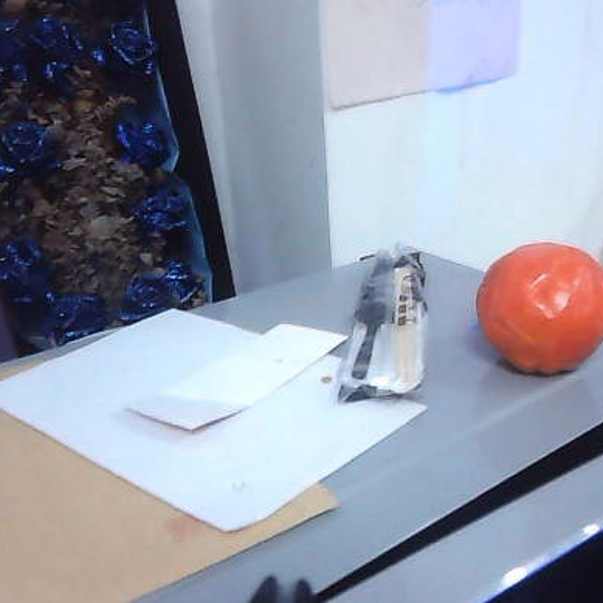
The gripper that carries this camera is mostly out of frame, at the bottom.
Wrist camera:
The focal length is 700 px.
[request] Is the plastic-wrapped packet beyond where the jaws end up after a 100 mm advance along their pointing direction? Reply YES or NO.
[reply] YES.
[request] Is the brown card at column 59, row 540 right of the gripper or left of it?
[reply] The answer is left.
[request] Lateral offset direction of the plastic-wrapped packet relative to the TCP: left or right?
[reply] Pretty sure it's right.
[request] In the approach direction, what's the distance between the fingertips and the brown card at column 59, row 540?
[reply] 141 mm forward.
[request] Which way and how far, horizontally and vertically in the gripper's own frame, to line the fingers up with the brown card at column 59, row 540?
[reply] It's 112 mm left and 143 mm down.
